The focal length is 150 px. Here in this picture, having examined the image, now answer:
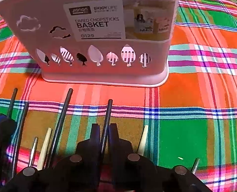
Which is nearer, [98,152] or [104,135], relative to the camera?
[98,152]

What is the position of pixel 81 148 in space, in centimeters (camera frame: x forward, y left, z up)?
(8.9, 2.3, -3.3)

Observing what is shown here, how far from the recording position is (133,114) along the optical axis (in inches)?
5.23

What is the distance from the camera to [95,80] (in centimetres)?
15.2

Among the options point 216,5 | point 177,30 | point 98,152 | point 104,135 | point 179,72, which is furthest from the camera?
point 216,5

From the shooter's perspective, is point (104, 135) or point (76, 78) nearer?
point (104, 135)

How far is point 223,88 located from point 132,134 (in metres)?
0.11

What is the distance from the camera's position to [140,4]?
0.08m

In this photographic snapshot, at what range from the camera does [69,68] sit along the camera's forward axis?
0.474 ft

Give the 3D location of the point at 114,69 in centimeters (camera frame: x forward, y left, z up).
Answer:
(13.8, 0.4, 2.5)

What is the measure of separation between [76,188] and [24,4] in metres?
0.12

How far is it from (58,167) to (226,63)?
0.641 feet

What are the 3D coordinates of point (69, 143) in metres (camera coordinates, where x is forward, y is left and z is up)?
(0.126, 0.043, -0.043)

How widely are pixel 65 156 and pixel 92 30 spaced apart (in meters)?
0.11

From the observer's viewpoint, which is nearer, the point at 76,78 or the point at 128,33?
the point at 128,33

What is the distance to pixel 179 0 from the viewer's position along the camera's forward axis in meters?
0.21

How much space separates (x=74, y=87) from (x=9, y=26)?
92 mm

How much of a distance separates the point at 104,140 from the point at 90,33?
0.276 ft

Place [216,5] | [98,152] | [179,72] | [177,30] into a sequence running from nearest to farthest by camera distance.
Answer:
[98,152], [179,72], [177,30], [216,5]

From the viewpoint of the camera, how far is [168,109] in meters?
0.13

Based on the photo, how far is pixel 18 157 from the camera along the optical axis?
119mm

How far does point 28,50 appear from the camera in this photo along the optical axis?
0.414ft

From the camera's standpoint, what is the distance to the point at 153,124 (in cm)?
12.7
